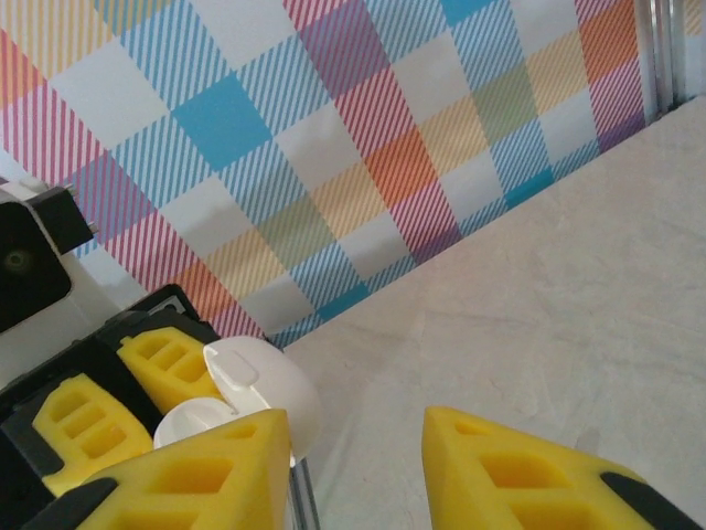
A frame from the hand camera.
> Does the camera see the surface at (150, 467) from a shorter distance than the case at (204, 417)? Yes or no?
yes
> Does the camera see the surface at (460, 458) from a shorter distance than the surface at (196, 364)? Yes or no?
yes
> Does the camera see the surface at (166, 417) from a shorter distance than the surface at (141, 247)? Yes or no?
yes
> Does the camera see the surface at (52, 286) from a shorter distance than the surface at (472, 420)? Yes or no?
no
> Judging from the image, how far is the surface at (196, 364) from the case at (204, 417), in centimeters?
2.7cm
